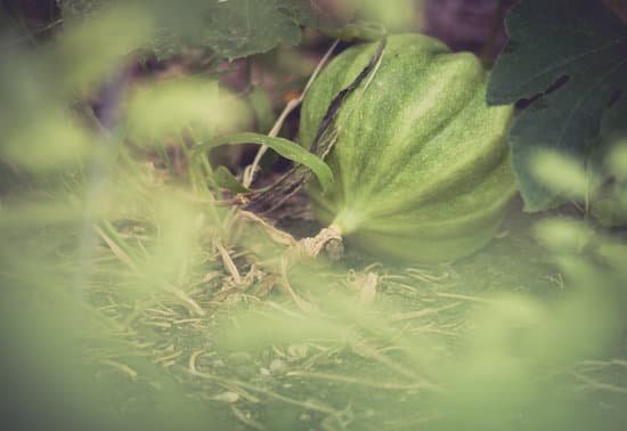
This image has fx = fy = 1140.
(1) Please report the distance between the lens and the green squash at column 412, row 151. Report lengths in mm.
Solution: 658 mm
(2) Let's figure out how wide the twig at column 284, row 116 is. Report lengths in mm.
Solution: 4 mm
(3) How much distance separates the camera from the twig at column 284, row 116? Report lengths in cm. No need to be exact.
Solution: 73 cm
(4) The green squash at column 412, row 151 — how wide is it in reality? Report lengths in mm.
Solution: 133 mm
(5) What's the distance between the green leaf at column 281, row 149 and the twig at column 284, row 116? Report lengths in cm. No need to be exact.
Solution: 9 cm
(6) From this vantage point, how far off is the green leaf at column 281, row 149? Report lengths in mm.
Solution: 643 mm
